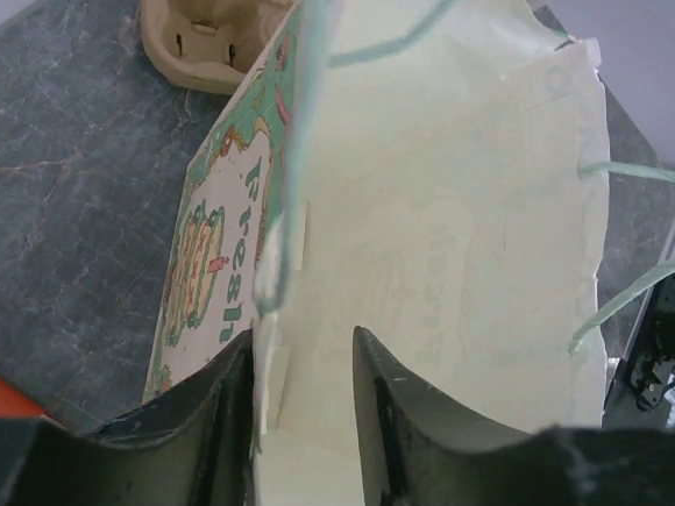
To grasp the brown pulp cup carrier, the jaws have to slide left.
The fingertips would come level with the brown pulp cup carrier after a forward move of 0.32 m.
